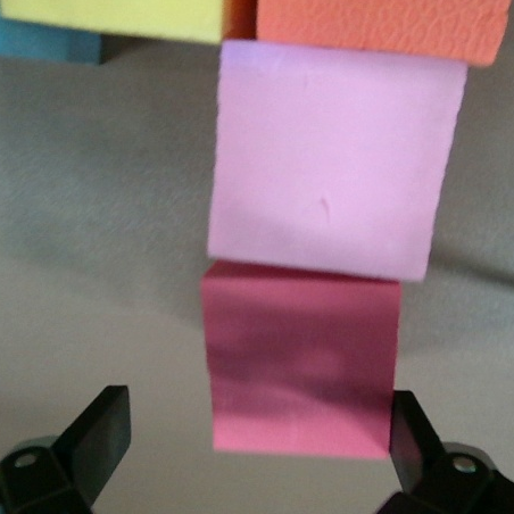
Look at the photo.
Question: Sweeping across the picture rightward, which of the orange block at <442, 13> or the yellow block at <200, 5> gets touched first?
Answer: The yellow block

Question: Would it be wrong to deny that the yellow block at <200, 5> is to the left of the orange block at <442, 13>, from the camera's perspective?
Answer: Yes

Question: A scanner reads this picture one horizontal line at a time, beginning with the top line. Which of the orange block at <442, 13> or the pink block at <334, 138> does it reach first?
Answer: The orange block

